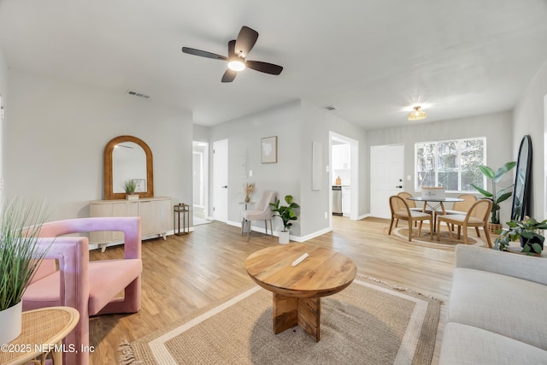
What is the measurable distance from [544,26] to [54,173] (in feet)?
19.6

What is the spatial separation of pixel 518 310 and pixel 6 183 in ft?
16.3

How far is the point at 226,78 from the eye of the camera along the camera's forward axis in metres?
2.60

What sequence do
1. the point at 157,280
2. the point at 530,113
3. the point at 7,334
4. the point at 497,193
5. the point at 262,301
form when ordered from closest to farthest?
the point at 7,334
the point at 262,301
the point at 157,280
the point at 530,113
the point at 497,193

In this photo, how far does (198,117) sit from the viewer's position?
5.18 m

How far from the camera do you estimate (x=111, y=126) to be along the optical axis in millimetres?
3781

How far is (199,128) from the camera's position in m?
5.89

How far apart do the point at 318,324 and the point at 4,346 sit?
149 centimetres

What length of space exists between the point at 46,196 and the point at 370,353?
430 centimetres

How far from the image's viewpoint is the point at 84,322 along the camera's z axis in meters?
1.26

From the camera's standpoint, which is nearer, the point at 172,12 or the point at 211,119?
the point at 172,12

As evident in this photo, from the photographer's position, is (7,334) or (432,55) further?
(432,55)

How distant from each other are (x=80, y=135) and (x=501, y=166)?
26.2 ft

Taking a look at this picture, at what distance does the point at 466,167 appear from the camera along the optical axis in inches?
207

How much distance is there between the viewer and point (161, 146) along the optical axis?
4371 mm

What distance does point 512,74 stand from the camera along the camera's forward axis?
122 inches

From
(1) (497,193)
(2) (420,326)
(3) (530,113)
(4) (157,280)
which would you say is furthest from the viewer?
(1) (497,193)

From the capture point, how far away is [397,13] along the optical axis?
1.94 m

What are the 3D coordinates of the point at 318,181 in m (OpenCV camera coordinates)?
(0.87, -0.02, 4.37)

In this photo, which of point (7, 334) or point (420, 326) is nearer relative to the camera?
point (7, 334)

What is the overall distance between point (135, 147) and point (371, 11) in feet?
13.1

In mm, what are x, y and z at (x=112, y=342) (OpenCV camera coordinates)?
(-1098, 1089, 1532)

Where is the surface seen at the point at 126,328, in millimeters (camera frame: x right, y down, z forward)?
(-1097, 1094, 1683)
